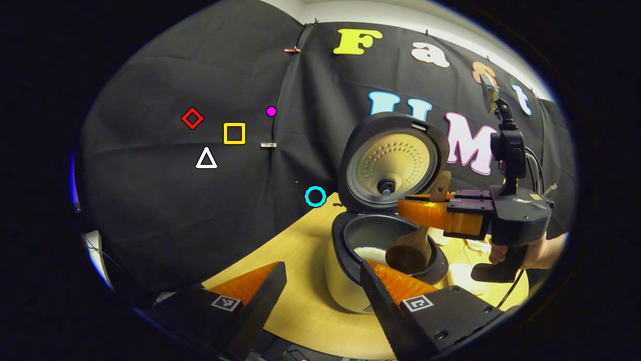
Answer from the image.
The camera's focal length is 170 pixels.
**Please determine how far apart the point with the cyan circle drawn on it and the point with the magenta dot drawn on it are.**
61.9 centimetres

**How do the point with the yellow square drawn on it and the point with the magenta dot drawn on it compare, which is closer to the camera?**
the point with the yellow square drawn on it

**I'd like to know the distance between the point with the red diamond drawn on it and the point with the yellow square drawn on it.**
23.9 centimetres

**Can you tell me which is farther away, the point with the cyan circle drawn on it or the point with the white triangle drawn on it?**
the point with the cyan circle drawn on it

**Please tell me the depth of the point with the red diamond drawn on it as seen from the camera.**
47.1 centimetres

